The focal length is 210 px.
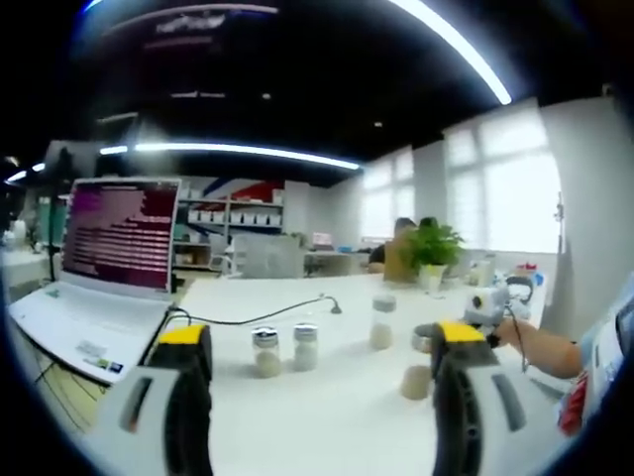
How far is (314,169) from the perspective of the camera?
5326 millimetres

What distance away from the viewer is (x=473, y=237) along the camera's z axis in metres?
2.127

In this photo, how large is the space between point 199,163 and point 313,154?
3.063m

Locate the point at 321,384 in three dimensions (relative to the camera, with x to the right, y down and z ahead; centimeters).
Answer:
(-0.1, 26.2, 29.5)

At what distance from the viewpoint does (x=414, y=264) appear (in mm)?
1034

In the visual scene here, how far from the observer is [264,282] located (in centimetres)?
107.7

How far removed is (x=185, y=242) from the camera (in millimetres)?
4309

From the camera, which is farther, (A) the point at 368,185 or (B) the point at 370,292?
(A) the point at 368,185

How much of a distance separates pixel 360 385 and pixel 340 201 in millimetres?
5486

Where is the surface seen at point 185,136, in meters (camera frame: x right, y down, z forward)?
(-2.525, -1.829, 2.882)

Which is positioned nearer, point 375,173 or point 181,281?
point 181,281

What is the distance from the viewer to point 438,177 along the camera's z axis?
2656 mm

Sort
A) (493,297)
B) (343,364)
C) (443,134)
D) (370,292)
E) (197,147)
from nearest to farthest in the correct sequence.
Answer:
(493,297) < (343,364) < (370,292) < (443,134) < (197,147)

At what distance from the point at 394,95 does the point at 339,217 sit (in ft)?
12.519

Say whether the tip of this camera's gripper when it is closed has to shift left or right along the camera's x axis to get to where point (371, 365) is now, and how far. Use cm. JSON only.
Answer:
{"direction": "right", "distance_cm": 10.5}

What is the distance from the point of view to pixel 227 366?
12.17 inches

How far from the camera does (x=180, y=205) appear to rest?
10.241ft

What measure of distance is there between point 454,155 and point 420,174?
72.3cm

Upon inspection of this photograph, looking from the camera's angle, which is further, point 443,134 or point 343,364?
point 443,134

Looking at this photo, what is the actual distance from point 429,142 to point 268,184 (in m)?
4.108

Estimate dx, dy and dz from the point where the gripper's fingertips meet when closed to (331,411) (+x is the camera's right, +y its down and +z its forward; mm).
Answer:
(16, 212, 101)

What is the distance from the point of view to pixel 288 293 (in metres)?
0.903

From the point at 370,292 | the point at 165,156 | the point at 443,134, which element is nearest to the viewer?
the point at 370,292

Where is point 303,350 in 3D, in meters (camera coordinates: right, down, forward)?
(-0.034, 0.212, 0.338)

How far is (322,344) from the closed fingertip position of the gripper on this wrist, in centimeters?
38.7

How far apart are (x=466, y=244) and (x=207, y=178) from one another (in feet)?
18.951

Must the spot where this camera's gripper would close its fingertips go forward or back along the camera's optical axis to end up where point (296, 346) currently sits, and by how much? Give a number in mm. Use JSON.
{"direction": "forward", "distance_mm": 218}
